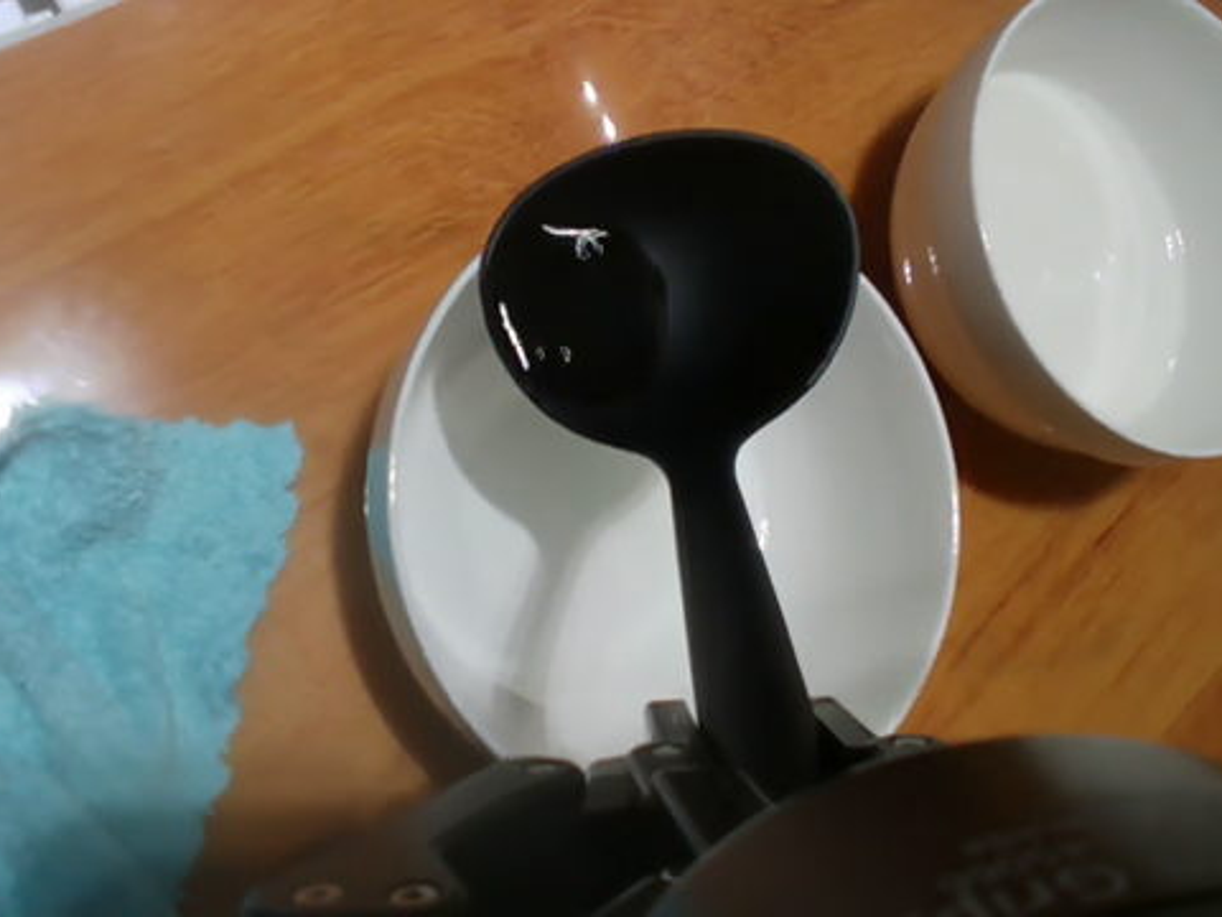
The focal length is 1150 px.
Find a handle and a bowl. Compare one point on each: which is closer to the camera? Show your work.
Handle: at (759, 724), depth ≈ 15.1 cm
Bowl: at (1116, 250), depth ≈ 49.1 cm
Compare the depths: 15.1 < 49.1
Answer: handle
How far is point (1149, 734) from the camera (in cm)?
49.0
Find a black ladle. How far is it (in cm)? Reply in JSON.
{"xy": [668, 278], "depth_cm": 23.5}
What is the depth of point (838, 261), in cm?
22.6
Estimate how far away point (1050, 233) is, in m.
0.481
